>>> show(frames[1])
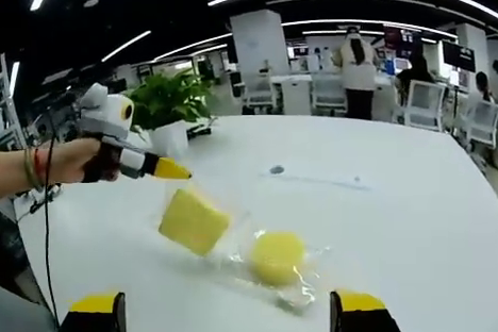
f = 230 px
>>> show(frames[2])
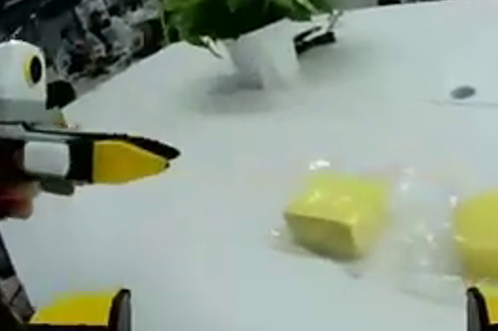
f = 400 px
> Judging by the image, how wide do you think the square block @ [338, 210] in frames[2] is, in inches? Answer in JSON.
{"result_in": 3.9}
